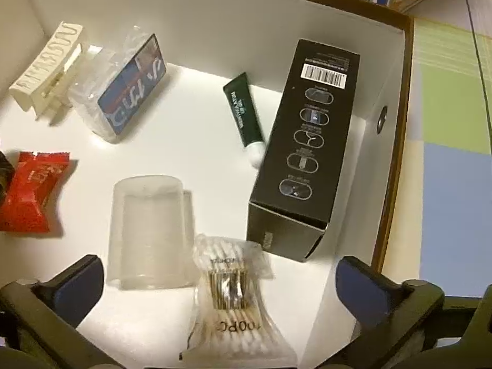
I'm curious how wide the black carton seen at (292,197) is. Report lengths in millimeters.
43 millimeters
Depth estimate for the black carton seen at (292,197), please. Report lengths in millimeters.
203 millimeters
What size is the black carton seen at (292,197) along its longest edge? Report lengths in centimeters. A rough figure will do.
14 centimeters
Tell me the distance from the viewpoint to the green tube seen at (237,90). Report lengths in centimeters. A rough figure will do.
32 centimeters
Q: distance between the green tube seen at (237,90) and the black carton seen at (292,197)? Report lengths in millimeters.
142 millimeters
